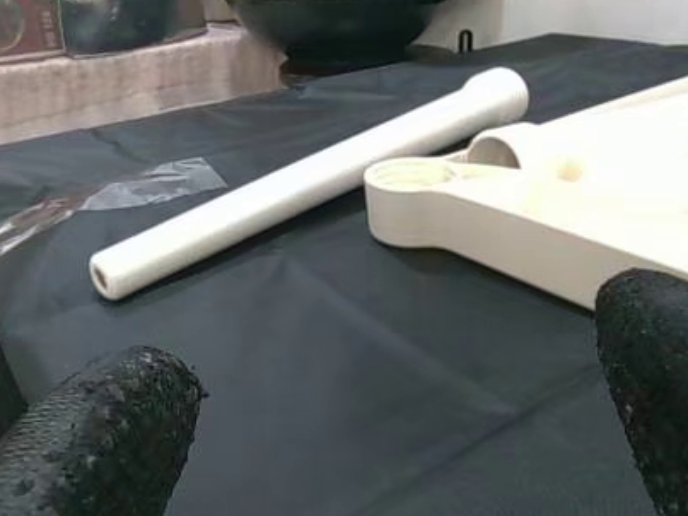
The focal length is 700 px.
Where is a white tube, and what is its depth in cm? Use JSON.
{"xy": [494, 99], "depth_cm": 55.7}
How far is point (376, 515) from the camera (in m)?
0.223
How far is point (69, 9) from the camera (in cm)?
108.4
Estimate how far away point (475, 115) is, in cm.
54.3
